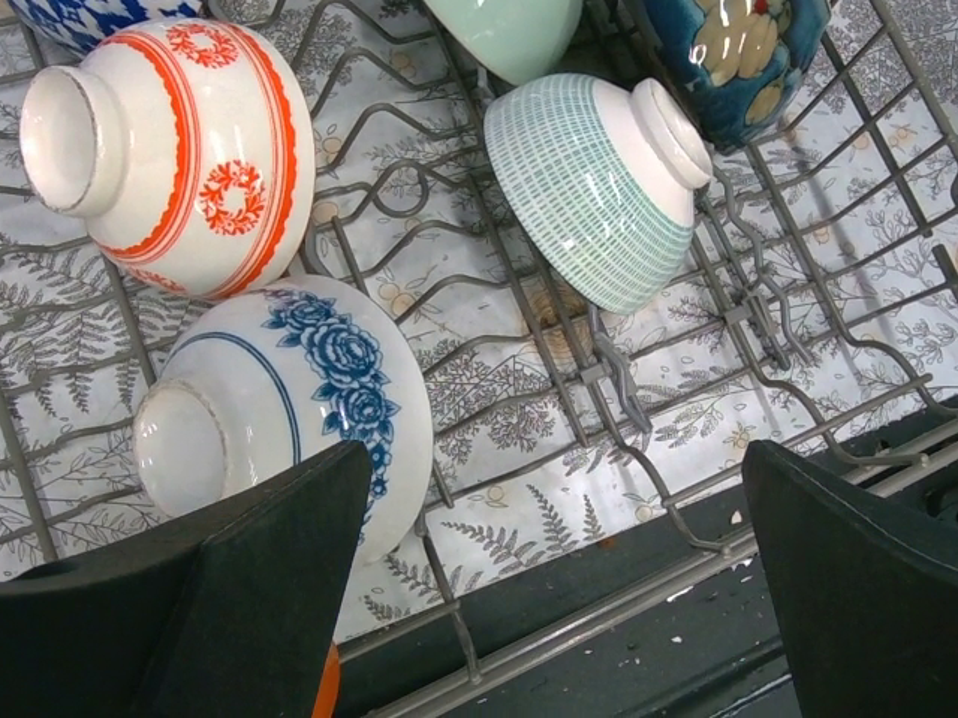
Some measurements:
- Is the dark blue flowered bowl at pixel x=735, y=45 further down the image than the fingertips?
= no
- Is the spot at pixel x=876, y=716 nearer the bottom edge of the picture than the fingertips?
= yes
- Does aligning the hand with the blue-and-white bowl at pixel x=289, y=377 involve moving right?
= no
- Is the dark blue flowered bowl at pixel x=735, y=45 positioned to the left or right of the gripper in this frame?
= right
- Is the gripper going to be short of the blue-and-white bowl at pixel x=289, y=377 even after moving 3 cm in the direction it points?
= yes
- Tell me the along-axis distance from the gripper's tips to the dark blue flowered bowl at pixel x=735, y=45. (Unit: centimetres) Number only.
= 18.3
